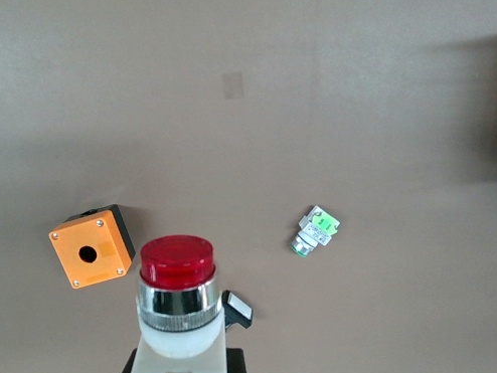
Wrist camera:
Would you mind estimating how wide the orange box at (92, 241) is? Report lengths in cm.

Approximately 8.7 centimetres.

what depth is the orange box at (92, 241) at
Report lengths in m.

About 0.461 metres.

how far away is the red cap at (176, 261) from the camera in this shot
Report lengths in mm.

117 millimetres from the camera.

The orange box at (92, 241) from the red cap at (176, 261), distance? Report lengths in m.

Around 0.368 metres.

